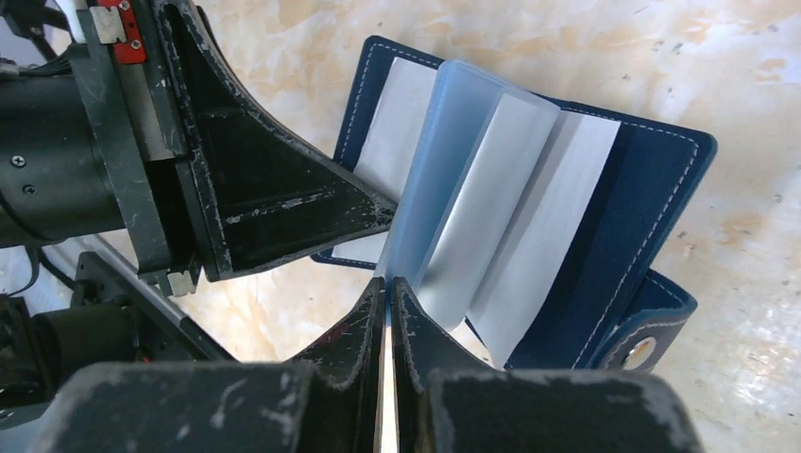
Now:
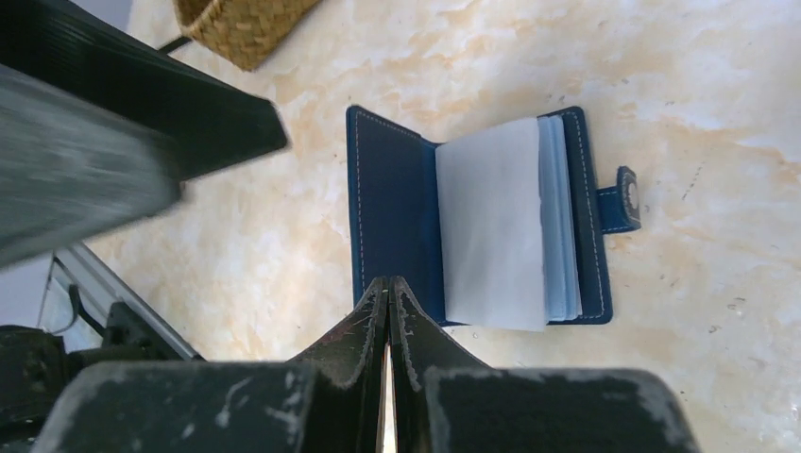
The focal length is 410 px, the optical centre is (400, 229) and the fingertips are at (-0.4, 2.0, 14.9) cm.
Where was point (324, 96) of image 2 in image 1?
[345, 20]
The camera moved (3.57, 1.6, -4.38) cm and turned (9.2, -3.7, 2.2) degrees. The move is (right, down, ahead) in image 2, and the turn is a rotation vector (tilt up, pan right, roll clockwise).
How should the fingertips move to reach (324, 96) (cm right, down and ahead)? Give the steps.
Same point in image 1: (345, 20)
Lens distortion: small
With the camera's turn undone = (345, 20) rotated by (-9.2, 3.7, -2.2) degrees = (368, 100)
Parallax in x = 368 − 324 = 44 px
Pixels from centre = 368 − 400 = -32 px
Depth = (focal length × move right − pixels from centre × move ahead) ÷ parallax = (410 × 3.57 − (-32) × (-4.38)) ÷ 44 = (1463.7 − 140.16) ÷ 44 = 1323.54 ÷ 44 = 30.1 cm
Right of the camera = (x − centre x) × depth ÷ focal length = (324 − 400) × 30.1 ÷ 410 = -5.6 cm
Down from the camera = (y − centre y) × depth ÷ focal length = (96 − 229) × 30.1 ÷ 410 = -9.8 cm
From the fingertips = (right, down, depth) − fingertips = (-5.6, -9.8, 30.1) − (-0.4, 2.0, 14.9) = (-5.2, -11.8, 15.2) cm
Would the fingertips close on that exact spot? no
